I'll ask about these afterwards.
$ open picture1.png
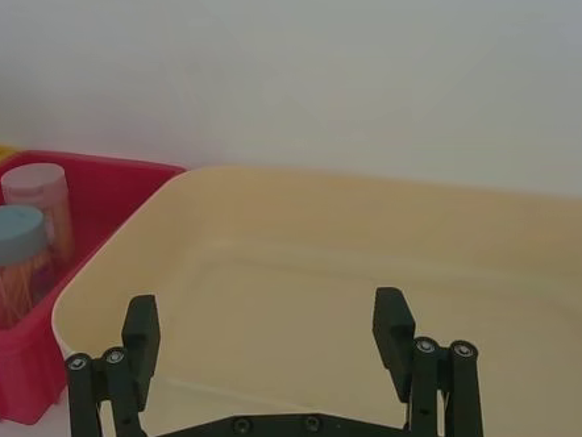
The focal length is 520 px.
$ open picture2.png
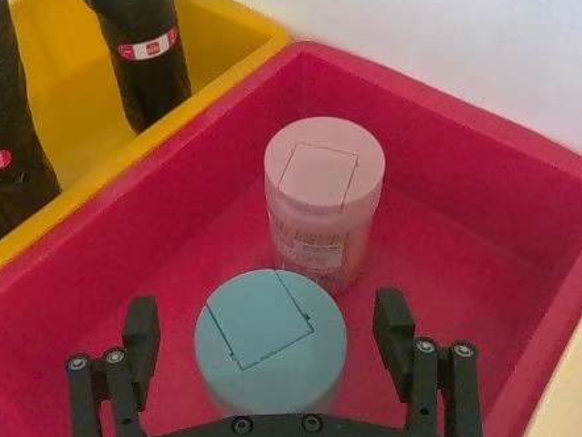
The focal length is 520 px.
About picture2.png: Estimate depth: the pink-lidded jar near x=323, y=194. About 8.0 in from the camera.
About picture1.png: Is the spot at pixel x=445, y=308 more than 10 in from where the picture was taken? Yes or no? Yes
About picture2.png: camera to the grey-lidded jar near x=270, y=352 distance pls Roughly 6.4 in from the viewpoint.
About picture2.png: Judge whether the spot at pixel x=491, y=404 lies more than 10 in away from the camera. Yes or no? No
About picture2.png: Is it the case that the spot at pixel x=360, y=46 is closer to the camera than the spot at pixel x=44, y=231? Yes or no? No
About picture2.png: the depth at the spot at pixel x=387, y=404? Approximately 9.1 in.
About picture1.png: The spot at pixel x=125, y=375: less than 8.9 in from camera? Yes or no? Yes
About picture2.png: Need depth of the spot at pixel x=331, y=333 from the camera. Depth: 6.6 in.
